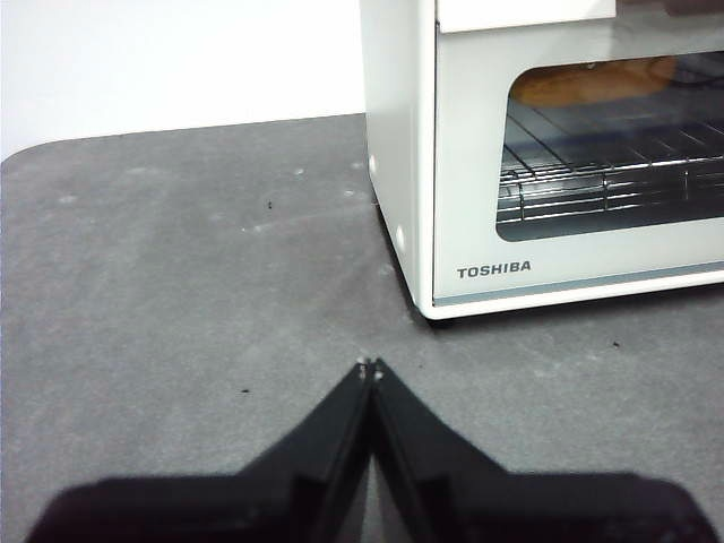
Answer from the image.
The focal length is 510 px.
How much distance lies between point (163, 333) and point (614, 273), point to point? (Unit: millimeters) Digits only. 259
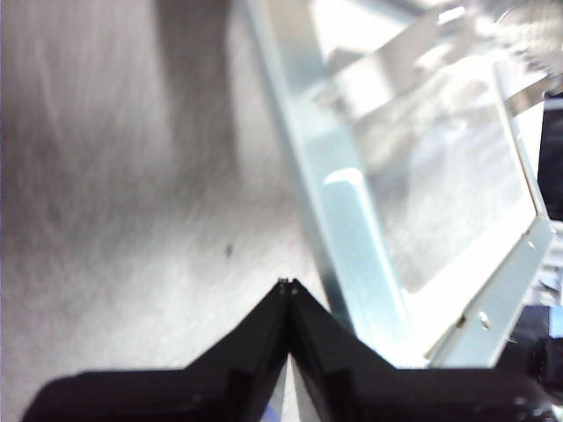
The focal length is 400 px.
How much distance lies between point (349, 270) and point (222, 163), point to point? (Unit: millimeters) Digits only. 77
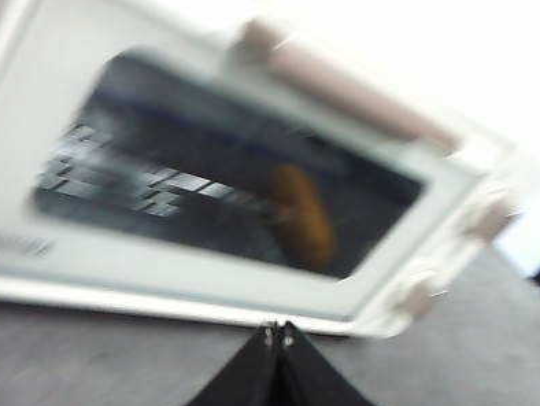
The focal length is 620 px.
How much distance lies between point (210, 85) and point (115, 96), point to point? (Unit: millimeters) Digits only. 38
